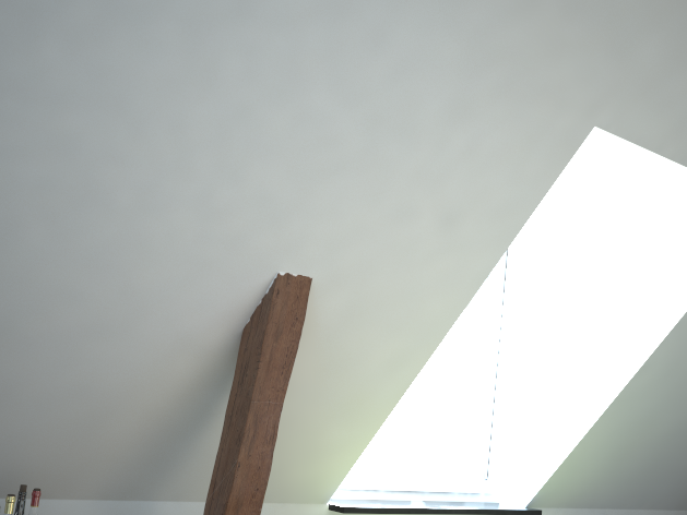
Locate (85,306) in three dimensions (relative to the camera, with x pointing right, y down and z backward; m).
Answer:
(-0.84, 0.16, -3.25)

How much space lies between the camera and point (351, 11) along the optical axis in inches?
117

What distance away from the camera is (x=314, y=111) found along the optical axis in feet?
10.3

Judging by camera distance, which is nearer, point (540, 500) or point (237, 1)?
point (237, 1)

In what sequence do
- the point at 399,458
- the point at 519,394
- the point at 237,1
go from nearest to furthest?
the point at 237,1 < the point at 519,394 < the point at 399,458

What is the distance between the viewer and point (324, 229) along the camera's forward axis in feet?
11.4

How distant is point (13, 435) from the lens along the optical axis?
3.48 meters

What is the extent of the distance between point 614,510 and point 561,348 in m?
1.27

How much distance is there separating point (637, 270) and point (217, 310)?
2.60 metres

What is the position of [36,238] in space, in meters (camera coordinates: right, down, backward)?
(-0.93, -0.06, -3.01)

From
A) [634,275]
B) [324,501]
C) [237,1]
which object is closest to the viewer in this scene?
[237,1]

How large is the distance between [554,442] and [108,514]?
256 centimetres

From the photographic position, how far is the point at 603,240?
5.34 metres

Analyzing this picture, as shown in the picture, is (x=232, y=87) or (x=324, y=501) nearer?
(x=232, y=87)

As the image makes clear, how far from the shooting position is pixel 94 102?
2810 mm

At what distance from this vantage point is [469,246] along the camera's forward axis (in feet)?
12.6

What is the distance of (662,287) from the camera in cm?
499

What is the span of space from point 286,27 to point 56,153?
0.76 m

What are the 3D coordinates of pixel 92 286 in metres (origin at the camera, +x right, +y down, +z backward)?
(-0.81, 0.09, -3.21)

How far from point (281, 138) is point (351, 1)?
493mm

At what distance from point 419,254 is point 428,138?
1.78 feet

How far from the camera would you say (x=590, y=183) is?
458cm

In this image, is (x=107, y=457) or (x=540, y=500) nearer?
(x=107, y=457)
